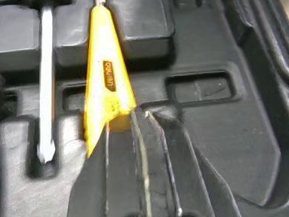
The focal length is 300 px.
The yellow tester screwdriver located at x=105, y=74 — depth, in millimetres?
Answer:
Around 106 millimetres.
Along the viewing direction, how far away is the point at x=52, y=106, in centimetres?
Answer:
Roughly 11.2 centimetres from the viewpoint.
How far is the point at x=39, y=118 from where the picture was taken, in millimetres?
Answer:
108 millimetres from the camera.
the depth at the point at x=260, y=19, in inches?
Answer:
Looks like 5.0 inches.
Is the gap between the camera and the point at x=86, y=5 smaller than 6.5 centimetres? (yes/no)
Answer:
no
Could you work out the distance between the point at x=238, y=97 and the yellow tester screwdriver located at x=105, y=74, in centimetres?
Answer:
5.6 centimetres
